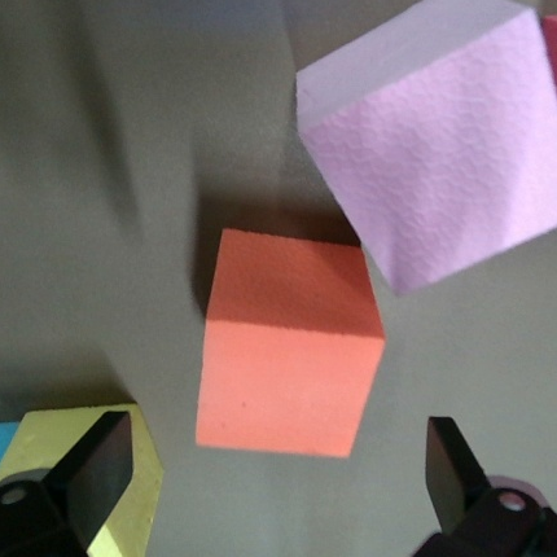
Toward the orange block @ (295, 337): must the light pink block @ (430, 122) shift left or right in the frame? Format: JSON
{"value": "left"}
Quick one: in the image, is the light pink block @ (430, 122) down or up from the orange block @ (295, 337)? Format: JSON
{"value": "up"}
